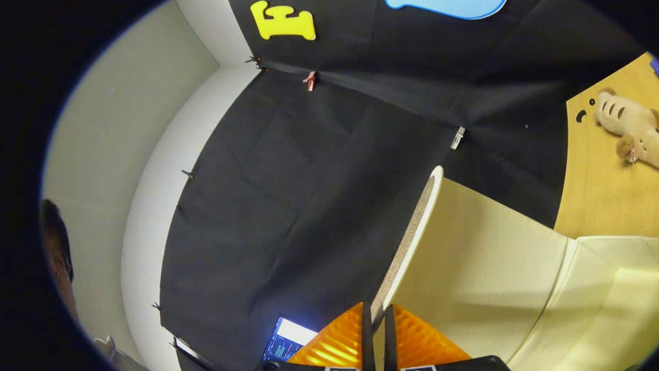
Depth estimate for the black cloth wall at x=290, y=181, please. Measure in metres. Approximately 0.965m.
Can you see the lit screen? Yes.
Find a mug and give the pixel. I don't see a mug.
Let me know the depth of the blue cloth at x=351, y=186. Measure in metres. This photo doesn't show any blue cloth.
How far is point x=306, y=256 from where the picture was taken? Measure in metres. 0.844m, roughly.
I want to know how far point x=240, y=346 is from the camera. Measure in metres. About 0.783m from the camera.
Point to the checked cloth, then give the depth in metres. This image doesn't seem to have a checked cloth in it.
